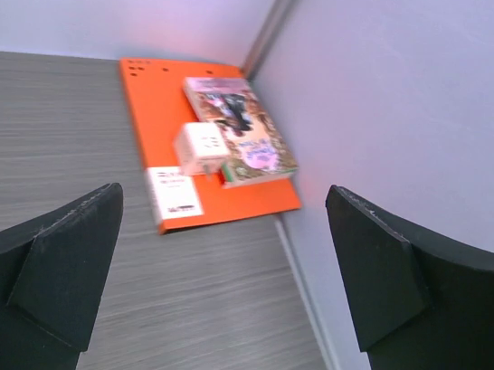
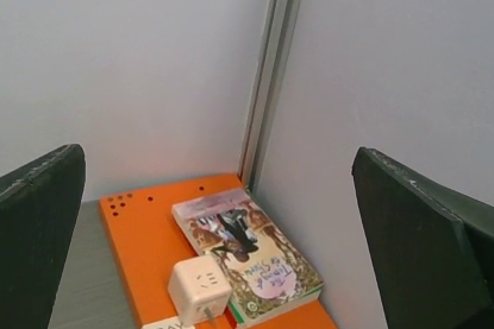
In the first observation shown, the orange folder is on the left.
